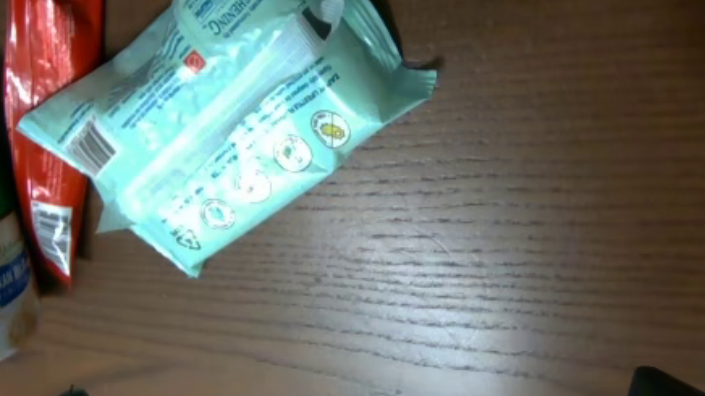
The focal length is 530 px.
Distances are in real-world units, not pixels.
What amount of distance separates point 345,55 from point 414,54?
0.094ft

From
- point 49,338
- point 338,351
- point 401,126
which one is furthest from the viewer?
point 49,338

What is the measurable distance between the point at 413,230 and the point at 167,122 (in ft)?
0.292

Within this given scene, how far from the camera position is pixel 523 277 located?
18.2cm

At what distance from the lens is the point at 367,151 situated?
18.0 centimetres

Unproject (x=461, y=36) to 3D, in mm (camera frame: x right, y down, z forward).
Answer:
(33, -48, 160)

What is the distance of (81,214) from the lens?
0.215 meters

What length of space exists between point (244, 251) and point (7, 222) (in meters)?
0.095

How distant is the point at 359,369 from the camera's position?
0.215m

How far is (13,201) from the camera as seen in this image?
211 millimetres

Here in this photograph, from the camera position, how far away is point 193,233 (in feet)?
0.608

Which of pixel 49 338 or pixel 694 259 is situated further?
pixel 49 338

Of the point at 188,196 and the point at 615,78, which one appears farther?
the point at 188,196

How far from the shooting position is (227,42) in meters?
0.145

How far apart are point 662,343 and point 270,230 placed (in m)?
0.145

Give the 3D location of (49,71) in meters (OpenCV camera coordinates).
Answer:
(-0.104, -0.043, 0.181)

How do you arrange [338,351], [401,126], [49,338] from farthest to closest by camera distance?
[49,338]
[338,351]
[401,126]

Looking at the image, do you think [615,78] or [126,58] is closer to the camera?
[615,78]

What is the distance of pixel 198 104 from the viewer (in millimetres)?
155

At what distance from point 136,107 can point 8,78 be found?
0.061 meters

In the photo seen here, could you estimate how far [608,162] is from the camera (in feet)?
0.532

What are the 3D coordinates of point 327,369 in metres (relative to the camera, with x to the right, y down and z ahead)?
(-0.011, 0.073, 0.220)

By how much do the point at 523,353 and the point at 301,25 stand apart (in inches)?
5.47
